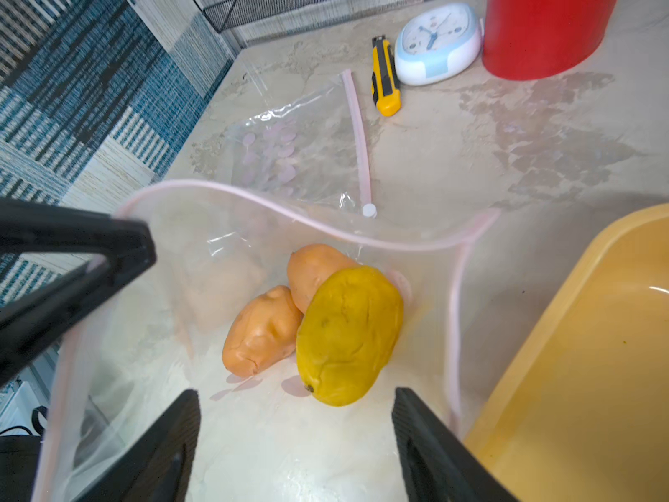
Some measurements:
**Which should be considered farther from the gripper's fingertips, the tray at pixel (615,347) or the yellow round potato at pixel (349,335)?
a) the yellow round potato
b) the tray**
b) the tray

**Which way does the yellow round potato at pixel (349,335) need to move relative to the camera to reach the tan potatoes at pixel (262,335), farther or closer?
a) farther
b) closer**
a) farther

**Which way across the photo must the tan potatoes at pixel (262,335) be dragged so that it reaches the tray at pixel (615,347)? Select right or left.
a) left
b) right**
b) right

